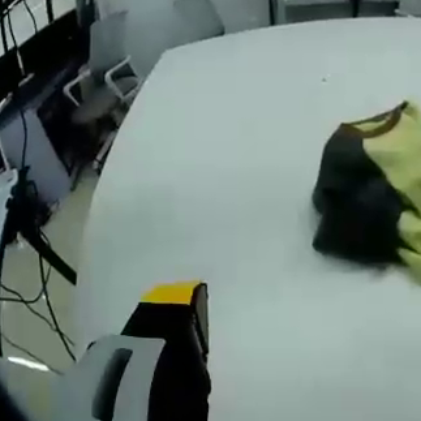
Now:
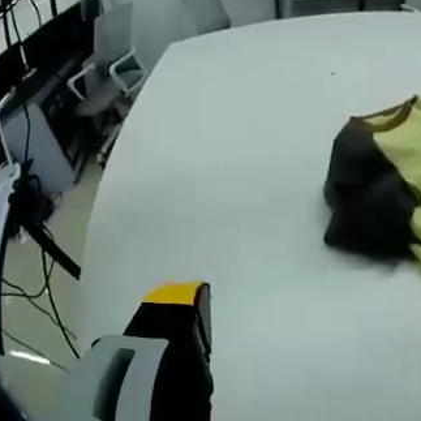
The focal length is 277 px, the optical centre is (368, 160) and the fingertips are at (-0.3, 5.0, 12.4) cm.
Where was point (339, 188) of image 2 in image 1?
[328, 194]
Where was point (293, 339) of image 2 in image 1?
[285, 341]
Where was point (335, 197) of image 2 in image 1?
[324, 203]
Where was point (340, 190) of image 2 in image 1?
[329, 196]
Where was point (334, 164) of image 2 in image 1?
[323, 171]
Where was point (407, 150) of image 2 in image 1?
[395, 155]
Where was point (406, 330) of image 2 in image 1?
[394, 333]
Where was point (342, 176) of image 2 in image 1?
[331, 182]
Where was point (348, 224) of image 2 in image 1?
[336, 229]
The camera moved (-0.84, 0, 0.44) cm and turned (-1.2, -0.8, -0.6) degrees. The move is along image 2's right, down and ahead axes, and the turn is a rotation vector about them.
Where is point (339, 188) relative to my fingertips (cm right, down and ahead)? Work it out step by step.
In image 1: (328, 194)
Lens distortion: small
Corrected for the turn = (328, 194) rotated by (1.2, 0.8, 0.6) degrees = (332, 188)
Shift in x = 332 − 339 = -7 px, too small to triangulate
Depth by eye ≈ 29.6 cm
Right of the camera = (x − centre x) × depth ÷ focal length = (339 − 368) × 29.6 ÷ 277 = -3.1 cm
Down from the camera = (y − centre y) × depth ÷ focal length = (188 − 160) × 29.6 ÷ 277 = 3.0 cm
From the fingertips = (right, down, depth) − fingertips = (-3.1, 3.0, 29.6) − (-0.3, 5.0, 12.4) = (-2.8, -2.0, 17.2) cm
If I closed now, would that point be between the fingertips? no
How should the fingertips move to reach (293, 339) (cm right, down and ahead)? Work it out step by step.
In image 1: (285, 341)
Lens distortion: too large to triangulate
Depth by eye ≈ 19.8 cm
Right of the camera ≈ -6.5 cm
Down from the camera ≈ 15.6 cm
From the fingertips = (right, down, depth) − fingertips = (-6.5, 15.6, 19.8) − (-0.3, 5.0, 12.4) = (-6.2, 10.6, 7.4) cm
If I closed now, would that point be between the fingertips? no
